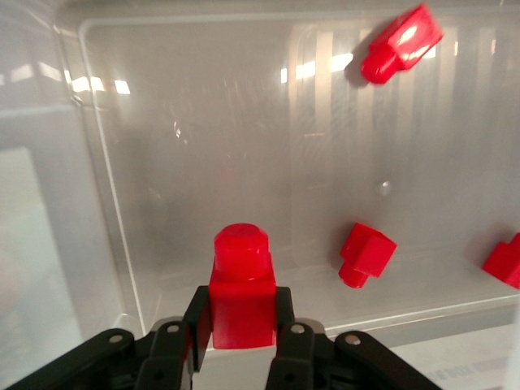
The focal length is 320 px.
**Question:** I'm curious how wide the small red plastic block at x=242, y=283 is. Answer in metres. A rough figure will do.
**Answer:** Roughly 0.03 m.

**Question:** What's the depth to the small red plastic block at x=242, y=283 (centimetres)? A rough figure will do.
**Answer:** Roughly 14 cm.

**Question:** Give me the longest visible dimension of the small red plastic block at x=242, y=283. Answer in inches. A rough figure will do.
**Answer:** Roughly 2 in.

